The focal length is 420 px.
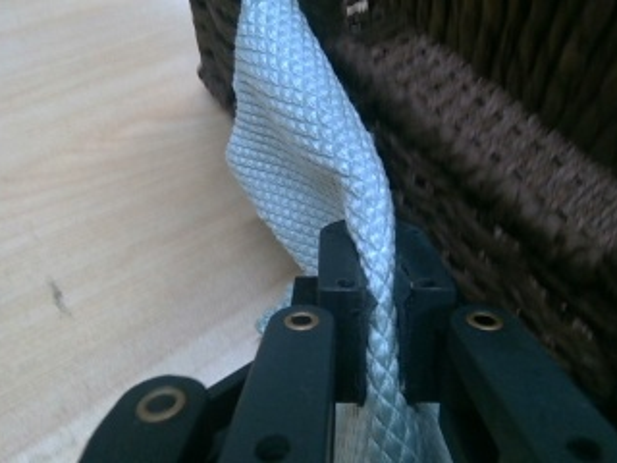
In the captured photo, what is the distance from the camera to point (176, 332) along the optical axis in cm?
14.4

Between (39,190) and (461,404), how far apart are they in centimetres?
17.7

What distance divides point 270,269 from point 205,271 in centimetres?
2.4

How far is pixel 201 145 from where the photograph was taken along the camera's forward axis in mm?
190

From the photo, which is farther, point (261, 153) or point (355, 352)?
point (261, 153)

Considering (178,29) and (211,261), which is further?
(178,29)

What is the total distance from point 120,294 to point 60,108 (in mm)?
105

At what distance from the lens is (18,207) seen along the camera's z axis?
0.556 ft

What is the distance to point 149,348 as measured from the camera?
14.1 centimetres

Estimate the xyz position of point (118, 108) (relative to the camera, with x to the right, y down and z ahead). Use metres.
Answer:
(-0.089, -0.058, 0.201)

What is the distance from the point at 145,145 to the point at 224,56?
0.053 meters

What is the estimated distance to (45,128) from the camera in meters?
0.193

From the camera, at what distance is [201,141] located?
191 mm

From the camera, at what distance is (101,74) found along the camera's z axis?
0.214 m

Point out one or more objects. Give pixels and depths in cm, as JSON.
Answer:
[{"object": "strap", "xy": [322, 153], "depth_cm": 9.7}]

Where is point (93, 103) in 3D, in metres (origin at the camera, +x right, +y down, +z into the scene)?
(-0.102, -0.061, 0.202)

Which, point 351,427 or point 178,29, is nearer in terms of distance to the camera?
point 351,427

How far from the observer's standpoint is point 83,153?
0.185 m
